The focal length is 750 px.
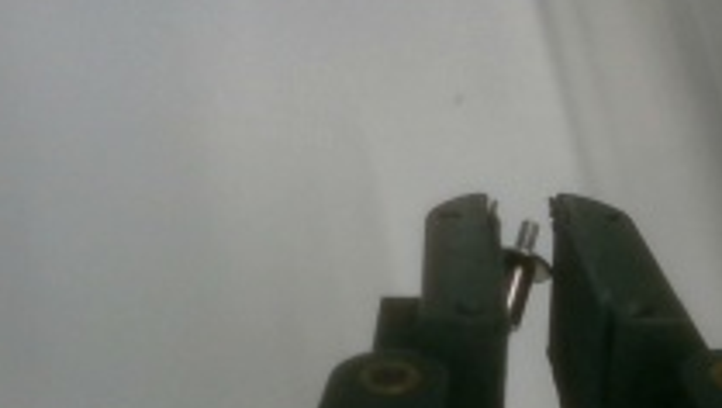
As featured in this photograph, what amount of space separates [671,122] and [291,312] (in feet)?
0.347

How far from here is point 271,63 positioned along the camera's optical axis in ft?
0.626

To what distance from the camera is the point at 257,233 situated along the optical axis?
0.180m

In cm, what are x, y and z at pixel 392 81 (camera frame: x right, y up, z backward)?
(0.8, 3.1, -18.9)

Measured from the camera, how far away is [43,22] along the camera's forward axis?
0.195 metres

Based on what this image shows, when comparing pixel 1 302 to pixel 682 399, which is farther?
pixel 1 302

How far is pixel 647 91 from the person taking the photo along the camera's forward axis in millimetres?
187

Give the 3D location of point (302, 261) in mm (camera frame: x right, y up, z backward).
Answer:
(-13, -13, -178)

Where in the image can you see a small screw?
(523, 267)

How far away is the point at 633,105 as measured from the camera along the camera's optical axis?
0.186 m

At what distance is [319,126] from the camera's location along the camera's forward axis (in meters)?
0.186

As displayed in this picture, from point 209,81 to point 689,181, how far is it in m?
0.122

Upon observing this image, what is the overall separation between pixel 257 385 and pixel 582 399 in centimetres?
10.3

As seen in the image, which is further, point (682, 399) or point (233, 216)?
point (233, 216)

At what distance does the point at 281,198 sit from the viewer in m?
0.182

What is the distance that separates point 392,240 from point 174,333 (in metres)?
0.053

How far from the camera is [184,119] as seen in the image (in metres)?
0.188

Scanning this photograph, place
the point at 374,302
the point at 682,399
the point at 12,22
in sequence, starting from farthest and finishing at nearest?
the point at 12,22
the point at 374,302
the point at 682,399
